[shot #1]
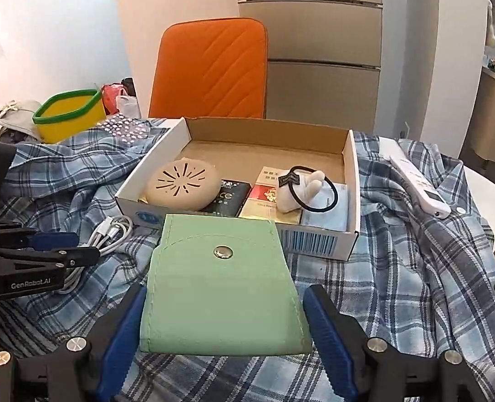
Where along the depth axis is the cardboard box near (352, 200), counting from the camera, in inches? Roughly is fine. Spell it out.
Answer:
Ten inches
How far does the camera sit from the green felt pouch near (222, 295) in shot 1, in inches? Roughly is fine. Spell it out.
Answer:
Five inches
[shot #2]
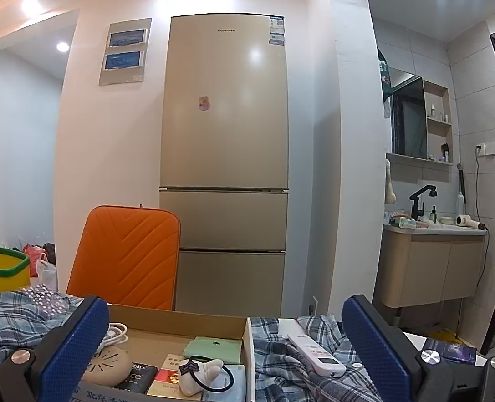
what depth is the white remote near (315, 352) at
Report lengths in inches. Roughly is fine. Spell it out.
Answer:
Thirteen inches
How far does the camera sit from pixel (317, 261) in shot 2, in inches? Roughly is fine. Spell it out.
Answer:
Fifty-seven inches
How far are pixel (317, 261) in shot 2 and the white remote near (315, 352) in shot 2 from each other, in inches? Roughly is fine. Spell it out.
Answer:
Forty-six inches
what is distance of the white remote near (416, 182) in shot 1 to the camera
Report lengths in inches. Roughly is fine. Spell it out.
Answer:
Eleven inches
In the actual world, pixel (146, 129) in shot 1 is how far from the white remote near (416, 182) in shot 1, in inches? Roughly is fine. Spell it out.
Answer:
Seventeen inches
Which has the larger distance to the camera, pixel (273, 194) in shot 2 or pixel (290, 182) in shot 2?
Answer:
Pixel (290, 182) in shot 2
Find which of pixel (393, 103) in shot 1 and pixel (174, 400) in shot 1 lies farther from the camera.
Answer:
Pixel (393, 103) in shot 1
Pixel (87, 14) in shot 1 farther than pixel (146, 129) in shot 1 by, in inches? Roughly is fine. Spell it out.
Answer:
Sixty-eight inches
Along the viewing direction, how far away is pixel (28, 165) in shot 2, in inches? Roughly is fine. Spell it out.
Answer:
Ninety-eight inches
